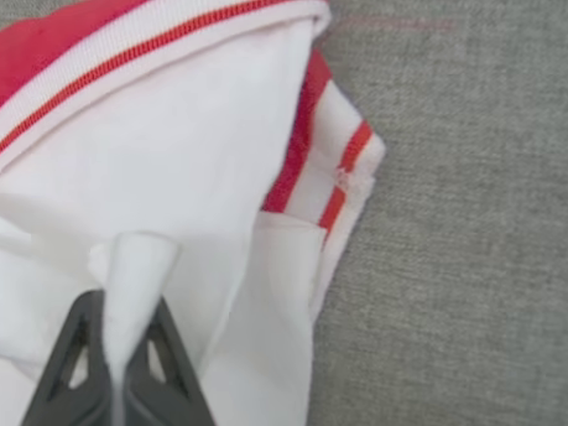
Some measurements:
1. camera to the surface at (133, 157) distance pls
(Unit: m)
Somewhere near 0.136 metres.
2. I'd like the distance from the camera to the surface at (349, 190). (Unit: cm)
It's about 14.3 centimetres away.
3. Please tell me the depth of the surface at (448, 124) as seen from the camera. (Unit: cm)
14.7 centimetres from the camera.
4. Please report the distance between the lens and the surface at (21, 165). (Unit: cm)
Its depth is about 14.2 centimetres.
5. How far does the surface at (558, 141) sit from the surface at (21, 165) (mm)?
Around 118 millimetres.
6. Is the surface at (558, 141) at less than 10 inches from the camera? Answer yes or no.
yes
